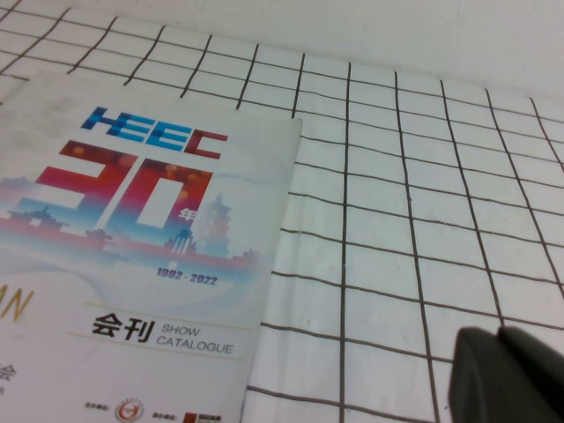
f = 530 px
Q1. Tell me the distance from the viewpoint to point (384, 147). Don't use digits.
A1. forty-five centimetres

Q2. Depth estimate for point (301, 274), please. Don't use digits.
A2. thirty-two centimetres

Q3. Which one is more distant from the lens: point (300, 131) or point (182, 189)?
A3. point (300, 131)

